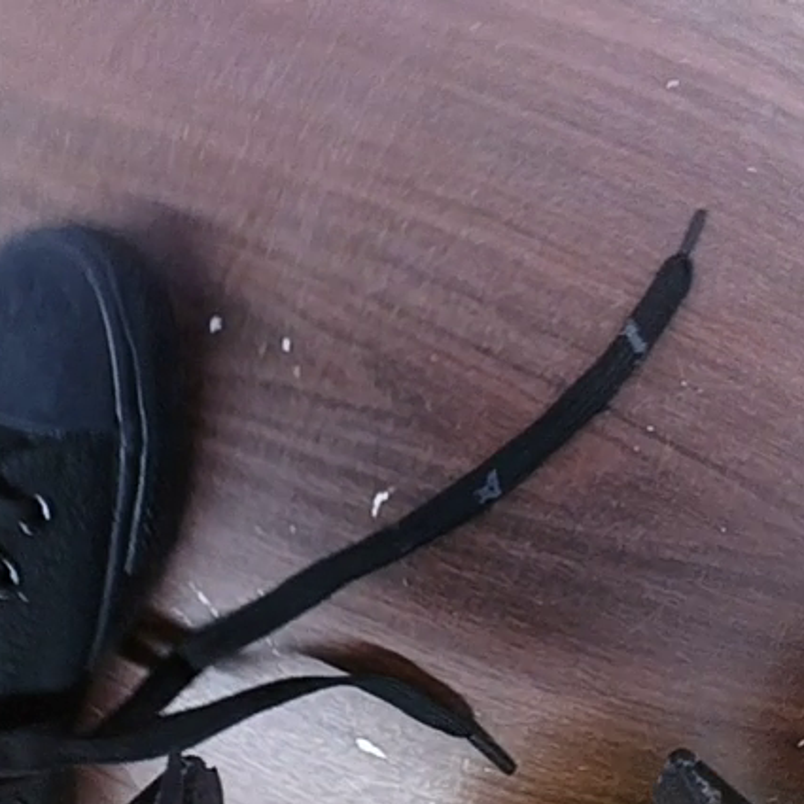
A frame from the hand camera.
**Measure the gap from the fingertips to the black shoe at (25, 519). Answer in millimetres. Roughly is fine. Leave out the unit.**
102

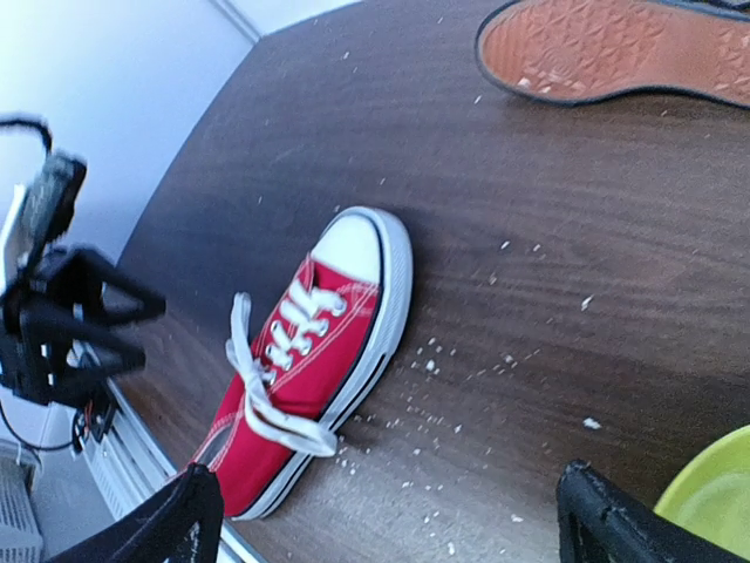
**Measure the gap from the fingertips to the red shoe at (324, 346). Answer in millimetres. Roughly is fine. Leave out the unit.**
148

